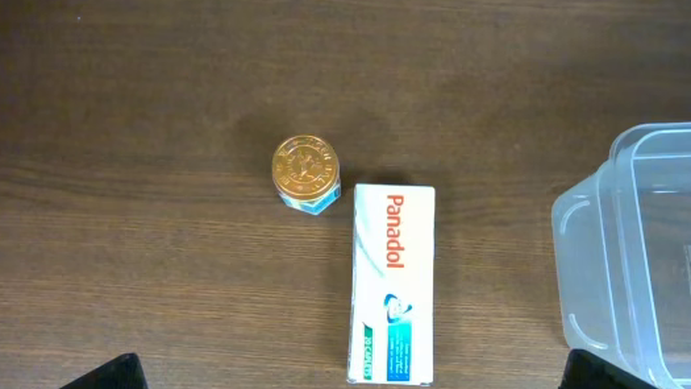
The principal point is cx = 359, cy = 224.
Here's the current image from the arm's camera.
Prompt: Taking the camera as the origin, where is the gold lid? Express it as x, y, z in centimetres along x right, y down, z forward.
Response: (-3.1, -3.6, 25.1)

